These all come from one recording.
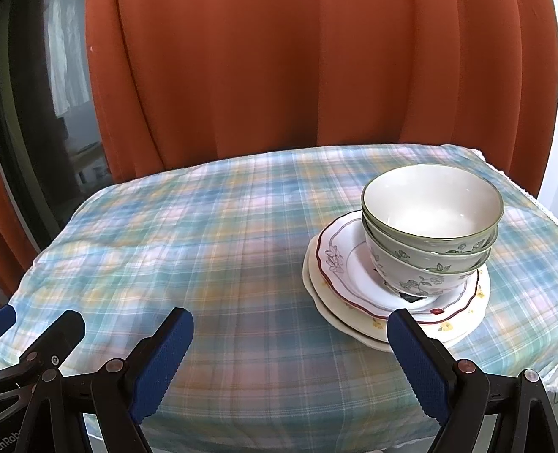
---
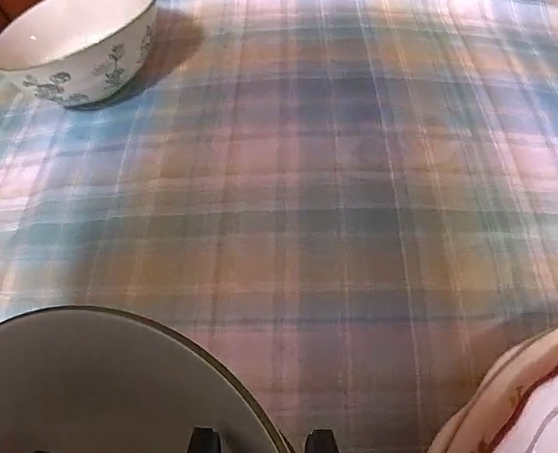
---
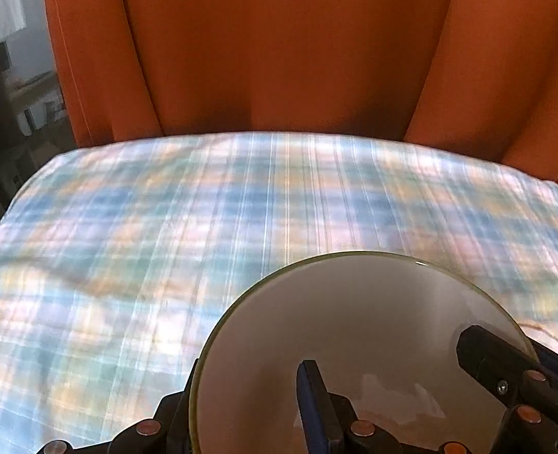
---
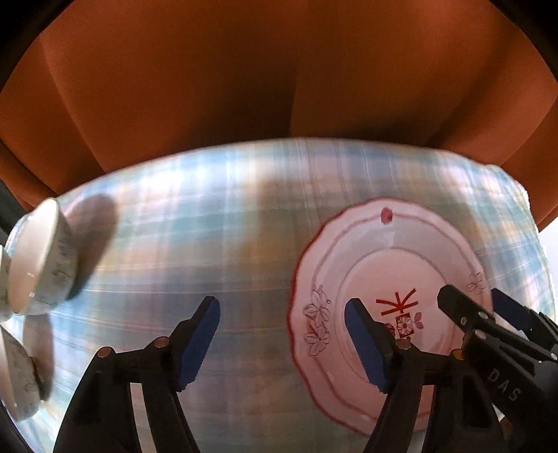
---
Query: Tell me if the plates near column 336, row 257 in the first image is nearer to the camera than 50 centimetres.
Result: Yes
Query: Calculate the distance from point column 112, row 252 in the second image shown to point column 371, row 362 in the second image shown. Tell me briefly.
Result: Approximately 14 centimetres.
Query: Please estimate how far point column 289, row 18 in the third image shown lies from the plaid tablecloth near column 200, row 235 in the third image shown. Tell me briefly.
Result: Roughly 32 centimetres.
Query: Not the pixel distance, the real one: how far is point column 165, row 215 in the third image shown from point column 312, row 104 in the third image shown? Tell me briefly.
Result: It's about 29 centimetres.
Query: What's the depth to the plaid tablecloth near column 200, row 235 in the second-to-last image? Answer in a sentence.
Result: The camera is 34 centimetres from the plaid tablecloth near column 200, row 235 in the second-to-last image.
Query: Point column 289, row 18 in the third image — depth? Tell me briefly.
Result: I'd estimate 37 centimetres.
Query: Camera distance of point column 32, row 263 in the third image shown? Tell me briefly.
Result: Its depth is about 30 centimetres.
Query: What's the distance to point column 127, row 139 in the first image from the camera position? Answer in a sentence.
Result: The camera is 58 centimetres from point column 127, row 139 in the first image.
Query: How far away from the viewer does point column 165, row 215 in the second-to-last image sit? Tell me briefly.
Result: Around 36 centimetres.
